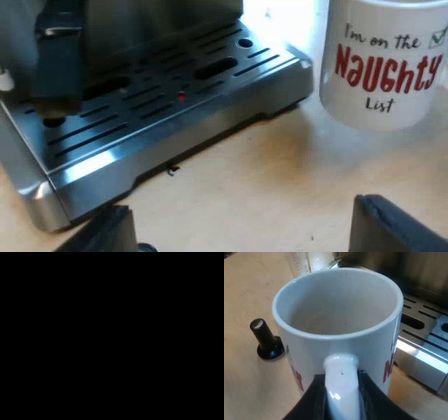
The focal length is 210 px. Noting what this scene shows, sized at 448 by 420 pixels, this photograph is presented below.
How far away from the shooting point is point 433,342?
299mm

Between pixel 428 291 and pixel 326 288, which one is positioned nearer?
pixel 326 288

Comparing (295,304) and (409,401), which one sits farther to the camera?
(409,401)

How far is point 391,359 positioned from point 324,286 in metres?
0.07

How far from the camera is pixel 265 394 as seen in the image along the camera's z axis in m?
0.34

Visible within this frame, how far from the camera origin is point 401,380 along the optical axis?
12.96 inches

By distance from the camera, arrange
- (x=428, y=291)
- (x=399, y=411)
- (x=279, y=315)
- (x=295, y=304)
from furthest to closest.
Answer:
(x=428, y=291)
(x=295, y=304)
(x=279, y=315)
(x=399, y=411)

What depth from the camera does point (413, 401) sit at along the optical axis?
0.31 meters

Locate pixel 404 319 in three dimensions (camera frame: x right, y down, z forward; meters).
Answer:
(0.103, -0.032, 0.340)

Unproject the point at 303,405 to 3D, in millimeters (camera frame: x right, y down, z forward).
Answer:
(-13, 24, 80)

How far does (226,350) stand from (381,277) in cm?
35.4

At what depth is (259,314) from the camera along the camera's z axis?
46.3 cm

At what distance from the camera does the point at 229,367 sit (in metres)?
0.38

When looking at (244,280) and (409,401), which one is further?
(244,280)

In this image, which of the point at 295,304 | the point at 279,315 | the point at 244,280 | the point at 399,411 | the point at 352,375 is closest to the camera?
the point at 399,411

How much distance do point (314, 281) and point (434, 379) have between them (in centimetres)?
21.3

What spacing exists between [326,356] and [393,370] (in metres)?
0.25

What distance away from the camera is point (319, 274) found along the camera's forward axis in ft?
0.52

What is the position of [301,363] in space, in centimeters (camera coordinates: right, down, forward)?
(-2.3, 1.4, 12.8)

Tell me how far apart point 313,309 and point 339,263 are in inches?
11.96

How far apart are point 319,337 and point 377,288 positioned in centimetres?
7.3

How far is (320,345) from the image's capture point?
0.11 metres

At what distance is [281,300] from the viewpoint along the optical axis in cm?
14.1
